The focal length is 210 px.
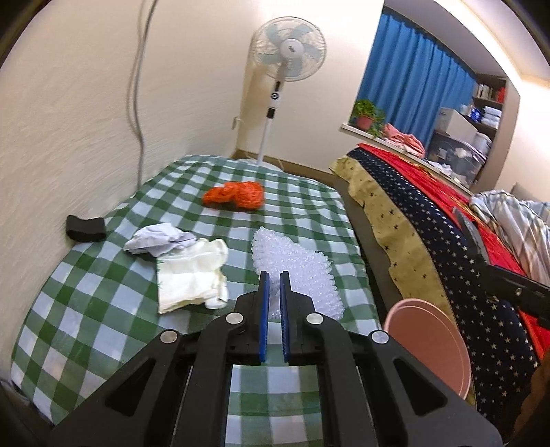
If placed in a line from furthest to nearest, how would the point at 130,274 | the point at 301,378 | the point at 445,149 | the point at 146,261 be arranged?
the point at 445,149
the point at 146,261
the point at 130,274
the point at 301,378

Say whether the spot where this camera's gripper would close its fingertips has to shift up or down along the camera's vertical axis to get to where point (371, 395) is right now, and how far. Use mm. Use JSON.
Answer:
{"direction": "down", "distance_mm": 23}

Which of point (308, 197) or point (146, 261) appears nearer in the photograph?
point (146, 261)

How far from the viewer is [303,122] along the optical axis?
141.8 centimetres

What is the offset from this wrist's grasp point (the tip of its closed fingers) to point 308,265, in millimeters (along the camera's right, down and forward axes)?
(25, -5, 23)

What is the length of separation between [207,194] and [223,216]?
0.059 metres

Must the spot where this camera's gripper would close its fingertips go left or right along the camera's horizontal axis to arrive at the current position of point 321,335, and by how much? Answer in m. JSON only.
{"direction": "right", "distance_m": 0.017}

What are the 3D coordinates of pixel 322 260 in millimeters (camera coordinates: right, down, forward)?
(38, 28, 165)

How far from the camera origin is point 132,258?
0.747 feet

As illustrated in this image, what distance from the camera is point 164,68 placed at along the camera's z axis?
299 millimetres

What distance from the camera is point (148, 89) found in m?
0.285

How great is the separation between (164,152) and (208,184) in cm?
15.0

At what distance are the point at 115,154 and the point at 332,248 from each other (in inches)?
16.40

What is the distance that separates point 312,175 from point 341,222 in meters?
1.265

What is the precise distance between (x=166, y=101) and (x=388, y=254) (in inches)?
29.24

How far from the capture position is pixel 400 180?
63.6cm

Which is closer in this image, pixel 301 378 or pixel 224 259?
pixel 301 378

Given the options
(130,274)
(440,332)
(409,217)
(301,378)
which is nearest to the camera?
(301,378)

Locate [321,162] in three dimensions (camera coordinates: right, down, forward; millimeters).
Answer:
(363, -495, 1598)

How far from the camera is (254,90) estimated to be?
1293 mm

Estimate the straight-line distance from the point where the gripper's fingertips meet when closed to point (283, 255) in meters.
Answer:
0.022

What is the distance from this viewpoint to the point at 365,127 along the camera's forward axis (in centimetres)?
160.9

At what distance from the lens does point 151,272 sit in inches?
9.06

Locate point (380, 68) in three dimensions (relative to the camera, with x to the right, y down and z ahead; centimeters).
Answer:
(110.4, -163.8, 155.9)

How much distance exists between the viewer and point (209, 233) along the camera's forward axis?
32.7 centimetres

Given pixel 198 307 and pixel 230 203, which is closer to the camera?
pixel 198 307

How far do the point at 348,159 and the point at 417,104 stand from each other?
5.397 ft
